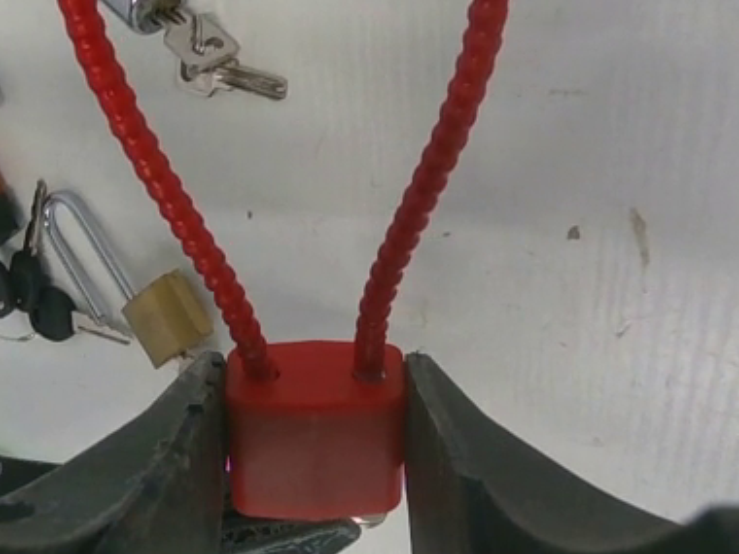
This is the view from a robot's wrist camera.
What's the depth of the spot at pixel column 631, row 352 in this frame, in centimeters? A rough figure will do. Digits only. 21
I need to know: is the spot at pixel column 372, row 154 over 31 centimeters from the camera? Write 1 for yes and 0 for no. 0
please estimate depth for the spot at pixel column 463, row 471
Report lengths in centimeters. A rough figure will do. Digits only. 9
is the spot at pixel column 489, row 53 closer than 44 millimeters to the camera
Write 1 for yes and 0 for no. 0
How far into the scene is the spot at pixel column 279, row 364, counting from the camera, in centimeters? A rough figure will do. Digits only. 14
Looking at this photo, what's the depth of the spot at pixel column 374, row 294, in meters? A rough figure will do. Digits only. 0.13
